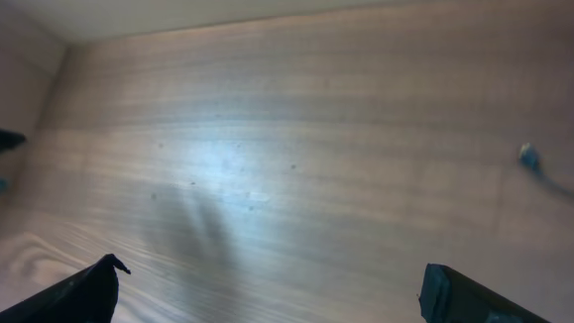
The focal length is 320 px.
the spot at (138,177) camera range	687 millimeters
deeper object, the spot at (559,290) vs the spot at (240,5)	The spot at (240,5)
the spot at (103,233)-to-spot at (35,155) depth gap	170 millimeters
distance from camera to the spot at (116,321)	602 millimeters
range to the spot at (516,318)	65 millimeters
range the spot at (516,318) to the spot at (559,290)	448 millimeters
